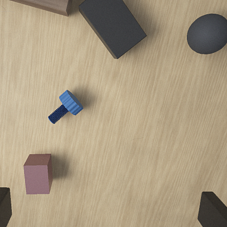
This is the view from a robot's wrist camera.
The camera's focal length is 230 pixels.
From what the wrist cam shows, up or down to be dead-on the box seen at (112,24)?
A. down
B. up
B. up
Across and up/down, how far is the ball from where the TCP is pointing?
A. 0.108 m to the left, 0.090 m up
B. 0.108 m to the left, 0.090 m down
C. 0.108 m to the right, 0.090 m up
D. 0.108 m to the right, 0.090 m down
C. 0.108 m to the right, 0.090 m up
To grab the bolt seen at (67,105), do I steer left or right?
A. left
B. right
A. left
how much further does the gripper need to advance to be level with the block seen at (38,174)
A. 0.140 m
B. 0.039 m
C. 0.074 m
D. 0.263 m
A. 0.140 m
